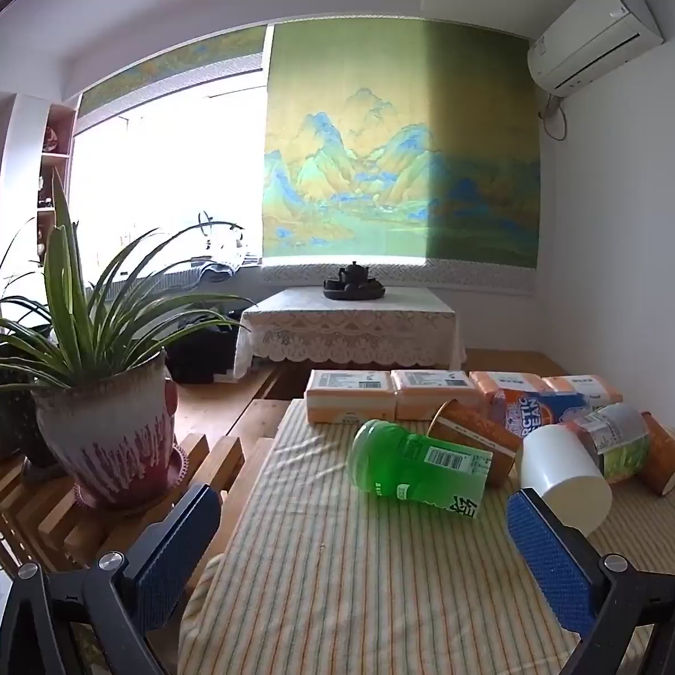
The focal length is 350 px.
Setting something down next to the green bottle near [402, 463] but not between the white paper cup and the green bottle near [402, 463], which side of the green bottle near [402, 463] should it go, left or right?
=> Left.
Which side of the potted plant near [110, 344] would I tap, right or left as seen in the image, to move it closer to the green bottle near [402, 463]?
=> Left.
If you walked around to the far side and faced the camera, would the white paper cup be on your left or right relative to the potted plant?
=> Left.
